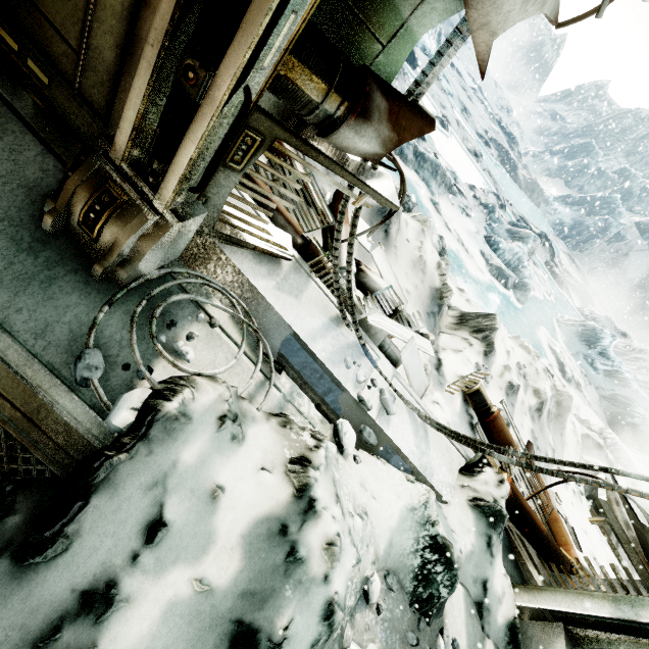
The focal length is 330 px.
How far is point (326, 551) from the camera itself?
1.42 metres

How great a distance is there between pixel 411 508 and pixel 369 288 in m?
1.96

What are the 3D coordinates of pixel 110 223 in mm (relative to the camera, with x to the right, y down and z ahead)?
(-909, -428, 1390)

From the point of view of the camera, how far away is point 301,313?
2330mm

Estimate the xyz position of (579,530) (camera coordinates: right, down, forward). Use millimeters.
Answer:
(3650, 2946, 4679)

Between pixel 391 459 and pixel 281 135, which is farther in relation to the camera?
pixel 391 459

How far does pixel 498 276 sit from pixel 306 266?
33.0ft

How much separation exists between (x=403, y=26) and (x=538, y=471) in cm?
283

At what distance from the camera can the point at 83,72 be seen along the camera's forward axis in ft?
4.93

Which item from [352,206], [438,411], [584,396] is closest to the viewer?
[438,411]

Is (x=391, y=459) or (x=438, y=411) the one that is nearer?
(x=391, y=459)

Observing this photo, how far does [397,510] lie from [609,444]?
11.6m

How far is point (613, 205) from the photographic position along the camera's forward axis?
117 feet

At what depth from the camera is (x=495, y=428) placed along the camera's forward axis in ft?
11.9

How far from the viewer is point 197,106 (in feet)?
3.90

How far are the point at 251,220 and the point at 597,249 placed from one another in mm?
46343

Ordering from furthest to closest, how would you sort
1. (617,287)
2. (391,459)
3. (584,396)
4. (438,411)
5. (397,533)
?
(617,287) → (584,396) → (438,411) → (391,459) → (397,533)

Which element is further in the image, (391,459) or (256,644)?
(391,459)

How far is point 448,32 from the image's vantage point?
5705 cm

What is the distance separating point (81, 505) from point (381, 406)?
1.85 metres

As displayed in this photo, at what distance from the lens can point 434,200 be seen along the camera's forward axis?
9592mm

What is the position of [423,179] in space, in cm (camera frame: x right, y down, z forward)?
(302, -442, 991)

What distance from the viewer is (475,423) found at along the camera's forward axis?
338 centimetres
